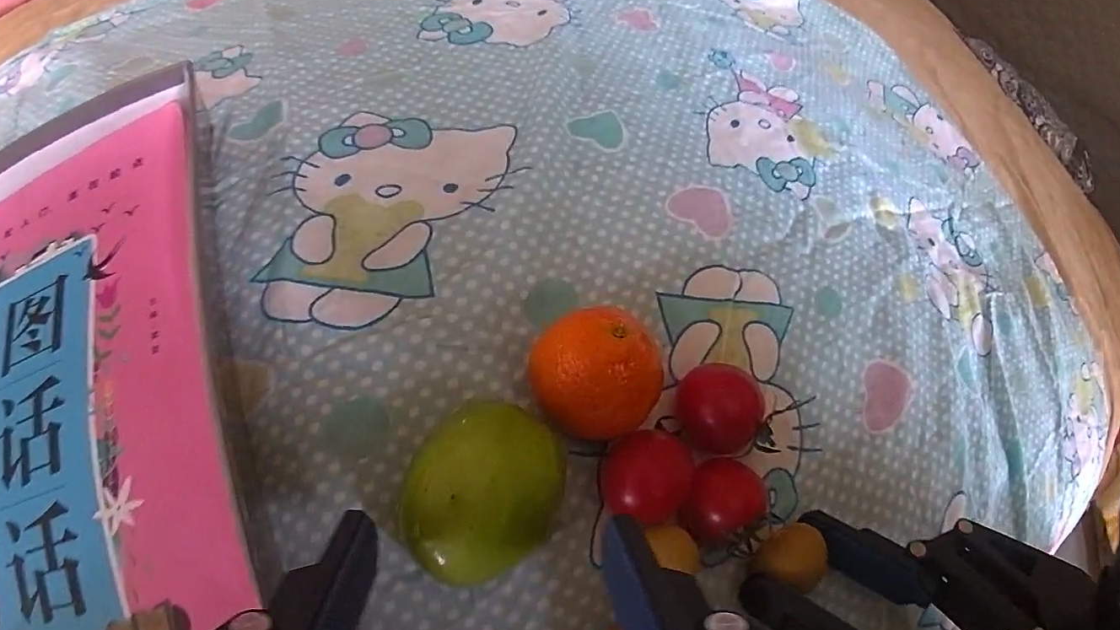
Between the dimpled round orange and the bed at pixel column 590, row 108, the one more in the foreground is the dimpled round orange.
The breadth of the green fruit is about 51 mm.
